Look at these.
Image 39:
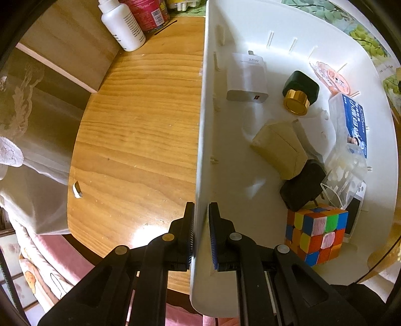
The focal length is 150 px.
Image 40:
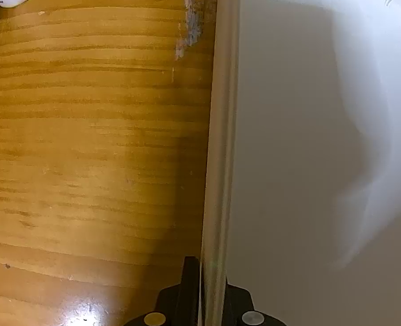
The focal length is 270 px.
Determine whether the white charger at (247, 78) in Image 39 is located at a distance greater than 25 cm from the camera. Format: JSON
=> {"answer": false}
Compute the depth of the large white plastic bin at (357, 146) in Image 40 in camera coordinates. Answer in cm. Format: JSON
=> {"answer_cm": 18.3}
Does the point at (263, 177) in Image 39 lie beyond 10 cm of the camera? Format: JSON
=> {"answer": true}
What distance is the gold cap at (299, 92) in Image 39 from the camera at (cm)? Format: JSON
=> {"answer_cm": 16.1}
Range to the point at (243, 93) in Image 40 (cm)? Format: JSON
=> {"answer_cm": 18.4}
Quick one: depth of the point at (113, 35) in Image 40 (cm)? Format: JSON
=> {"answer_cm": 18.4}
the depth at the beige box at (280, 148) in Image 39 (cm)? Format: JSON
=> {"answer_cm": 17.2}
